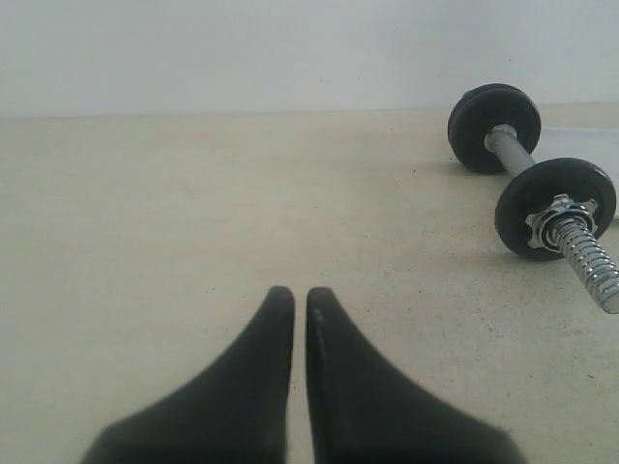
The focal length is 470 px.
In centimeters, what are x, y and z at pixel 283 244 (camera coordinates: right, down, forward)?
(-2.0, 2.9, 40.4)

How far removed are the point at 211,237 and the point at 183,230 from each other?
0.029 meters

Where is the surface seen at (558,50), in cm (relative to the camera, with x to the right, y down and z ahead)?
(32.4, -20.6, 62.3)

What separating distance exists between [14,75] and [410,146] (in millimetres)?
481

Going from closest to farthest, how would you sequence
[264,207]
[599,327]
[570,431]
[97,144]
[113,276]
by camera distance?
[570,431]
[599,327]
[113,276]
[264,207]
[97,144]

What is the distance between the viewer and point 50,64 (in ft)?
1.891

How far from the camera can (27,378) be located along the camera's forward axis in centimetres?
30.5

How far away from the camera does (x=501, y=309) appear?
33.3cm

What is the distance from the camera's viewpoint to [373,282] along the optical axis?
1.180 ft

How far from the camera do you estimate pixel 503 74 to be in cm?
63.6

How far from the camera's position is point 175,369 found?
1.001 feet

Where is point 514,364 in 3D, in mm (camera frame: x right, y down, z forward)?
(128, 96, 298)

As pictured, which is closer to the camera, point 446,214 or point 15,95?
point 446,214

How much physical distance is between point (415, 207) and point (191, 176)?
0.762 feet

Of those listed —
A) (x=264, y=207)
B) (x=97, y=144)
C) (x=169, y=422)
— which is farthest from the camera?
(x=97, y=144)

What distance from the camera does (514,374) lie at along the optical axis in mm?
293

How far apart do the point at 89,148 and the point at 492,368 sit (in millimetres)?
487

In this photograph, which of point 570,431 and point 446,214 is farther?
point 446,214

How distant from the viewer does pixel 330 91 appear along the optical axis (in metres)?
0.626

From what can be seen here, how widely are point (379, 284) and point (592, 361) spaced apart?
0.141m

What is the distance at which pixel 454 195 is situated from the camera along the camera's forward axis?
0.453 m

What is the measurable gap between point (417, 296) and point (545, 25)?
0.446 m

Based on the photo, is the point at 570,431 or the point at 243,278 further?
the point at 243,278
